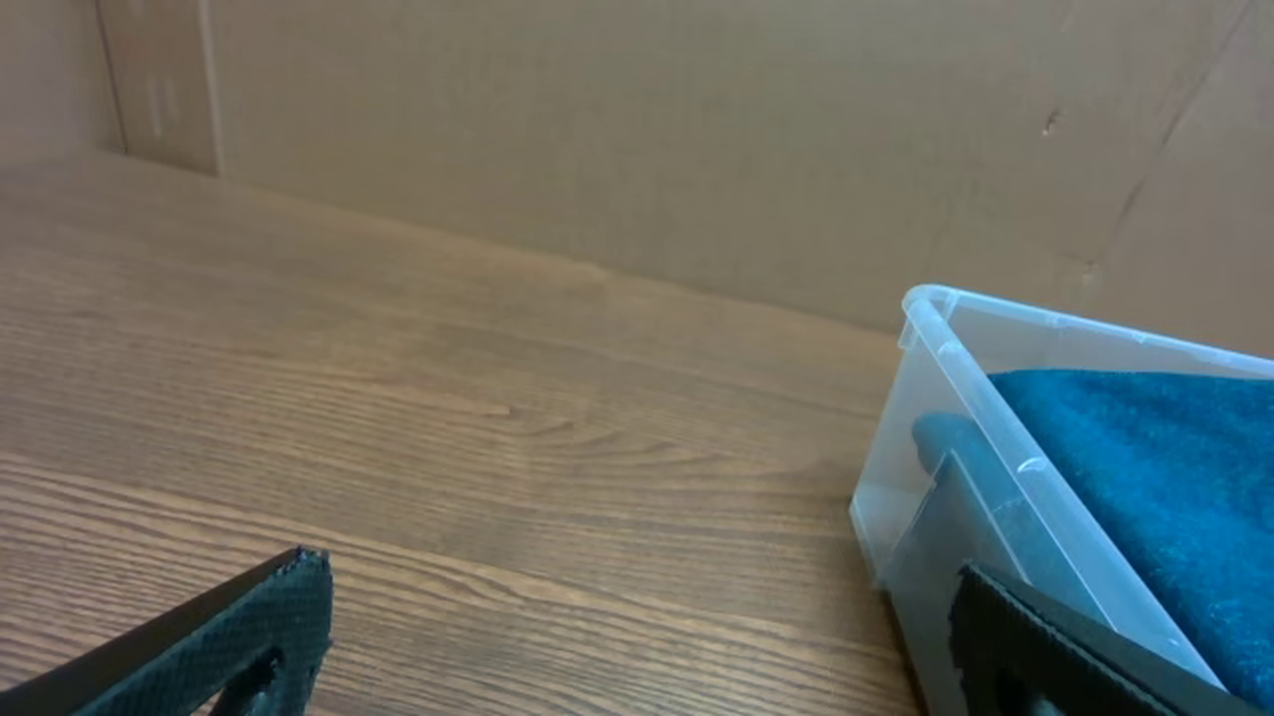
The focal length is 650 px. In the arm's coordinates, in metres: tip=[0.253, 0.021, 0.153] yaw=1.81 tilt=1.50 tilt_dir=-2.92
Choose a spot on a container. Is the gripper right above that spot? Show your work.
Container: at (962, 496)
Spot straight below the gripper: below the picture
Error right in the picture ≈ 0.151 m
Error up in the picture ≈ 0.132 m
Picture right, in the arm's axes = (cos(yaw), sin(yaw)) = (cos(1.81), sin(1.81)) = (-0.237, 0.972)
Picture up, in the arm's axes = (-sin(yaw), cos(yaw)) = (-0.972, -0.237)
Move = error right × picture right + error up × picture up = 0.151 × (-0.237, 0.972) + 0.132 × (-0.972, -0.237) = (-0.164, 0.115) m
Target = tip + move = (0.253, 0.021) + (-0.164, 0.115) = (0.089, 0.136) m
Length of the move = √((-0.164)² + 0.115²) = 0.200 m
Lined up (within 0.02 m)? 0.200 ≥ 0.02, so no
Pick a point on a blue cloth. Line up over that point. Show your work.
Blue cloth: at (1157, 438)
Spot straight below the gripper: below the picture
Error right in the picture ≈ 0.229 m
Error up in the picture ≈ 0.148 m
Picture right, in the arm's axes = (cos(yaw), sin(yaw)) = (cos(1.81), sin(1.81)) = (-0.237, 0.972)
Picture up, in the arm's axes = (-sin(yaw), cos(yaw)) = (-0.972, -0.237)
Move = error right × picture right + error up × picture up = 0.229 × (-0.237, 0.972) + 0.148 × (-0.972, -0.237) = (-0.198, 0.188) m
Target = tip + move = (0.253, 0.021) + (-0.198, 0.188) = (0.055, 0.209) m
Length of the move = √((-0.198)² + 0.188²) = 0.273 m
Lined up before the move (within 0.02 m)? 0.273 ≥ 0.02, so no
